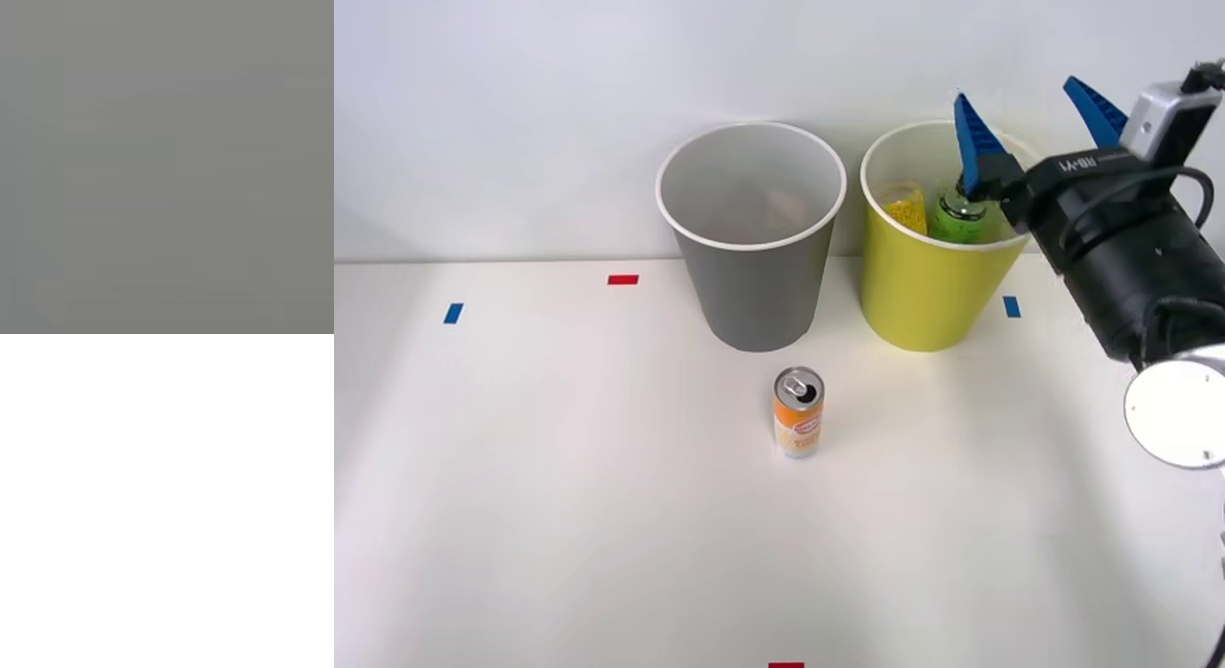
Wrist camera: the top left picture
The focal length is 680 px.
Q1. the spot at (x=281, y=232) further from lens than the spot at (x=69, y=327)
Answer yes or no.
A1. No

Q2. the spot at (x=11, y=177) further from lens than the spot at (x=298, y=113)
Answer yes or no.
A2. Yes

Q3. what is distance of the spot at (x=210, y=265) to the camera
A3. Close to 11.1 inches.

